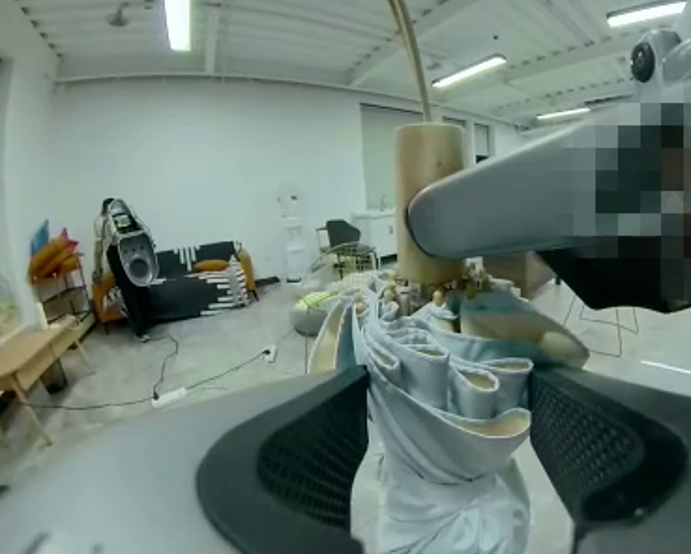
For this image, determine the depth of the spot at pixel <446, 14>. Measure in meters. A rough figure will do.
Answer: 1.8 m.
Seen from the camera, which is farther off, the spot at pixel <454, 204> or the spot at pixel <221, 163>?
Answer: The spot at pixel <221, 163>.
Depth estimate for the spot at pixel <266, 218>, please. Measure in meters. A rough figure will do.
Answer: 3.6 m.
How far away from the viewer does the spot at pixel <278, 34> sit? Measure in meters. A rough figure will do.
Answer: 2.4 m.
